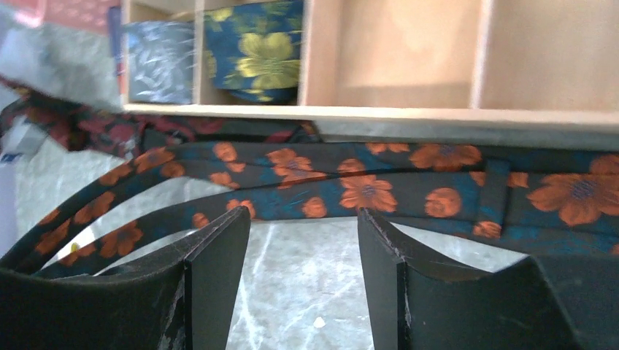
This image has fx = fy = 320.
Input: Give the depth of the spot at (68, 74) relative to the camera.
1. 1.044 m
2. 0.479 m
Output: 2. 0.479 m
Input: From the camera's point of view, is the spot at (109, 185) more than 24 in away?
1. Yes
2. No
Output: 2. No
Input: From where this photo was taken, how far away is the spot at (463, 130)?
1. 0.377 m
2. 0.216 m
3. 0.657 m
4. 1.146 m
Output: 2. 0.216 m
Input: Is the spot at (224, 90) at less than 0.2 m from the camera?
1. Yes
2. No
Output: 2. No
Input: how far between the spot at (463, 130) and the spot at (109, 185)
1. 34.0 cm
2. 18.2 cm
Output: 1. 34.0 cm
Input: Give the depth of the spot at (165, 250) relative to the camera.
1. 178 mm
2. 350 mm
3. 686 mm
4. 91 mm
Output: 4. 91 mm
